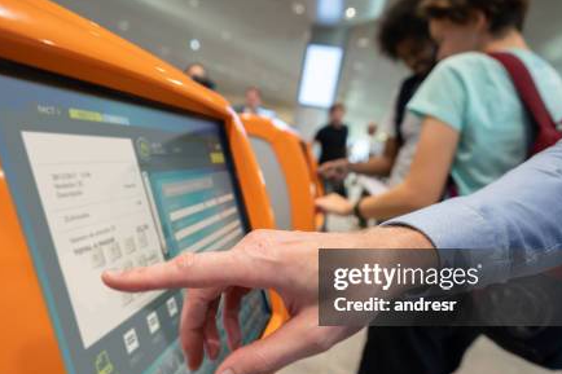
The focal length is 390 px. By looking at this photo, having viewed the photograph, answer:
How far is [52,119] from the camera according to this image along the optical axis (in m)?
0.29

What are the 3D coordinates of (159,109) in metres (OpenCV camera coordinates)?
(-0.14, -0.09, 0.44)

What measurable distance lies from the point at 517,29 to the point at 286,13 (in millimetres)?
5280

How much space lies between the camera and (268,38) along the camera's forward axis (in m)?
6.96

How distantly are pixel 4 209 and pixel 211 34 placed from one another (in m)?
6.55

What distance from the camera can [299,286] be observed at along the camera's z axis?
0.28m

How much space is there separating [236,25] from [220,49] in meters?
1.30

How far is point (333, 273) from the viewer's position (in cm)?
29

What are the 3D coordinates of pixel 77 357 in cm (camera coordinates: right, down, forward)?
(-14, 12, 26)

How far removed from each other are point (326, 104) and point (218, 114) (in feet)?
17.6

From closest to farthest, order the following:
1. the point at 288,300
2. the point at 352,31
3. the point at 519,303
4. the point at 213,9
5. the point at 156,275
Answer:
the point at 156,275, the point at 288,300, the point at 519,303, the point at 213,9, the point at 352,31

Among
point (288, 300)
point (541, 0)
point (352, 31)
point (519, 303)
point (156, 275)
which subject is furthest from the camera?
point (352, 31)

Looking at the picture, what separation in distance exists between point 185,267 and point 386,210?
0.67 m

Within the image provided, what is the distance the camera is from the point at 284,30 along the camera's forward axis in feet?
21.4

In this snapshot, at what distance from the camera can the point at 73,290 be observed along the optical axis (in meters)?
0.27

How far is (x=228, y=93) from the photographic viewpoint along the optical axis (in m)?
12.0

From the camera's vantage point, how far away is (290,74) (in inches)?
390

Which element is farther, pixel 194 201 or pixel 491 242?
pixel 194 201

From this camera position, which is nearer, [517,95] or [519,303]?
[519,303]

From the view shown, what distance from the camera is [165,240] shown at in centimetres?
40

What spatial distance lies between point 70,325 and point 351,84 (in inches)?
423

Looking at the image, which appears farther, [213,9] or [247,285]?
[213,9]

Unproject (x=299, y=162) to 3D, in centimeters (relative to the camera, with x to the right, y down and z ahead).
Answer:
(5, -6, 104)
